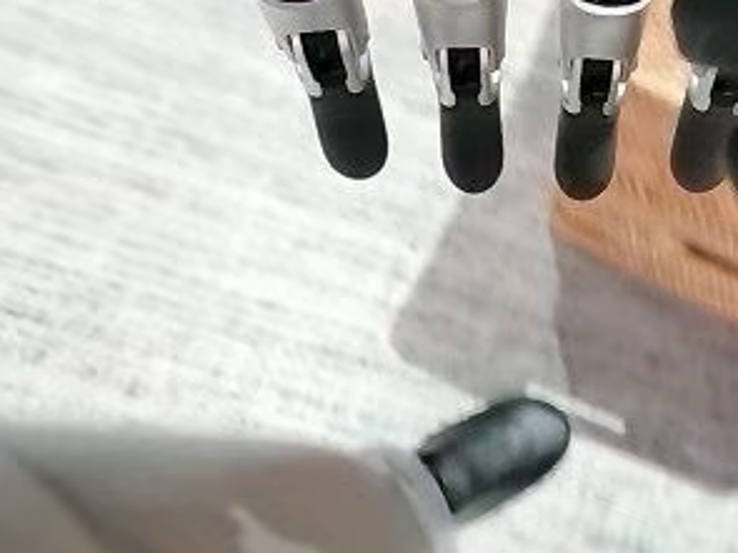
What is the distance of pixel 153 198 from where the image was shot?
24.64 inches

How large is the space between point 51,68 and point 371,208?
26.5 cm

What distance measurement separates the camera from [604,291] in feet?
1.862

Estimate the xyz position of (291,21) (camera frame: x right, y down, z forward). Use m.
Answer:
(-0.012, -0.043, 0.139)

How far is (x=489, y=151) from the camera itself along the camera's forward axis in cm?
18.8

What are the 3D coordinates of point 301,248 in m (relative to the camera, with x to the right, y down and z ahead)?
(-0.048, -0.020, 0.603)

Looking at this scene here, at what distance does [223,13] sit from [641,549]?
0.519m

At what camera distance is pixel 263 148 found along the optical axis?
0.627 meters

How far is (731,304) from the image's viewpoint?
51.0cm

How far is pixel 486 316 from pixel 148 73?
32.0cm

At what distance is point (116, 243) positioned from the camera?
24.40 inches

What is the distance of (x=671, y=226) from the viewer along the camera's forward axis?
0.460 metres

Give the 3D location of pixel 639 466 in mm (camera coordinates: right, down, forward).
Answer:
(196, 138, 531)

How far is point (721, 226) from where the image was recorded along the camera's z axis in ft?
1.390

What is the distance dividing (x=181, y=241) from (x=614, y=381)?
33.8cm

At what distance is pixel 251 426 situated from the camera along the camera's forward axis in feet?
1.879

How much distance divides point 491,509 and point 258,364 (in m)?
0.199

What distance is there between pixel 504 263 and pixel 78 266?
311mm
